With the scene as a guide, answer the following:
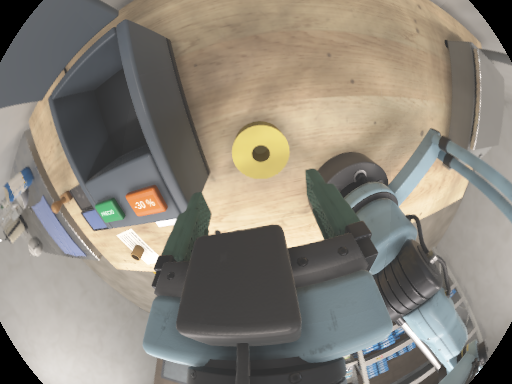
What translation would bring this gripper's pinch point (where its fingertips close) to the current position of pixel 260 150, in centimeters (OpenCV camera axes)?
(0.8, -6.6, 10.7)

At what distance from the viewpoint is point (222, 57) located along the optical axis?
18.6 centimetres

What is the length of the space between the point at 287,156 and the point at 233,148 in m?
0.076

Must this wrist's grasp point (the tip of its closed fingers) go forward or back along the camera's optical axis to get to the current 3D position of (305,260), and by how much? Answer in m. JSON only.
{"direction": "back", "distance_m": 0.094}

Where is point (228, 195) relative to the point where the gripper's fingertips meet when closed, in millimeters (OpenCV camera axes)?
(-49, 5, 152)

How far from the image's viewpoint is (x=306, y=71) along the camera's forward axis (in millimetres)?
199

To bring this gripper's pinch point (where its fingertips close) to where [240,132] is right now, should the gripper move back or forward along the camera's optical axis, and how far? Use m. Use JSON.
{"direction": "forward", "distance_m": 0.064}

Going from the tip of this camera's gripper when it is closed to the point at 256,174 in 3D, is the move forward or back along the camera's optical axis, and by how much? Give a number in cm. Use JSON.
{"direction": "forward", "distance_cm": 9.2}

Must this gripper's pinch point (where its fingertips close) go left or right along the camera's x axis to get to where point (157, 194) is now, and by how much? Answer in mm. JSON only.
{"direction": "left", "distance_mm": 101}

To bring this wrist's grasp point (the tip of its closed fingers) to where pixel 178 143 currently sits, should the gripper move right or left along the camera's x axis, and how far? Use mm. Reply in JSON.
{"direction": "left", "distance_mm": 87}

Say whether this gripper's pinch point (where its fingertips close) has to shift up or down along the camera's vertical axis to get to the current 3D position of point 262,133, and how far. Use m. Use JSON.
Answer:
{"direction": "up", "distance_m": 0.078}

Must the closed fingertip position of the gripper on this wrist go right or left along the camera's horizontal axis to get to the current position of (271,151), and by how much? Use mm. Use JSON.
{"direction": "right", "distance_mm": 22}

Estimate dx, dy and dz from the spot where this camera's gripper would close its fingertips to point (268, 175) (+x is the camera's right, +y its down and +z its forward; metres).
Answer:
(0.019, -0.025, 0.094)

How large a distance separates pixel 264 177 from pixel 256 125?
78mm

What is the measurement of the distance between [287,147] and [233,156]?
7.5 centimetres

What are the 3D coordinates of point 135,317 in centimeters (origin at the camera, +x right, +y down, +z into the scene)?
(-338.1, 352.1, 308.9)

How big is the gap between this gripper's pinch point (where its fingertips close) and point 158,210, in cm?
10.8

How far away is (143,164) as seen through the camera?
5.84 inches

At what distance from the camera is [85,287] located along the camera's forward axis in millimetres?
2027

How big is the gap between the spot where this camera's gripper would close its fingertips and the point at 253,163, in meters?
0.093
